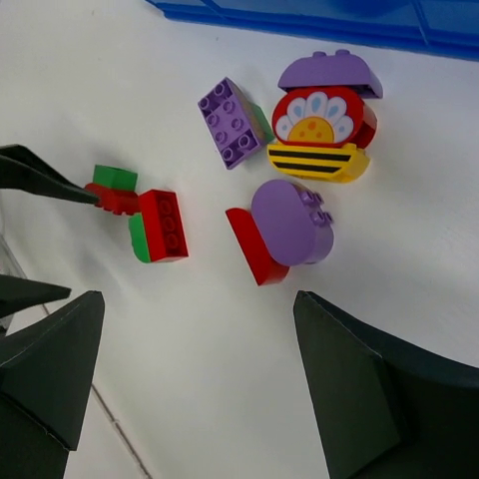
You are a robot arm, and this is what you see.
Comparing the green brick at (x=116, y=179) with the purple brick at (x=293, y=225), the object farther away from the gripper's fingertips is the green brick.
Which way the red arched lego at (x=267, y=271) moves to reach the green brick at (x=116, y=179), left or right in the image: left.
Considering only the image's vertical axis, the way the red arched lego at (x=267, y=271) lies from the green brick at (x=116, y=179) is down.
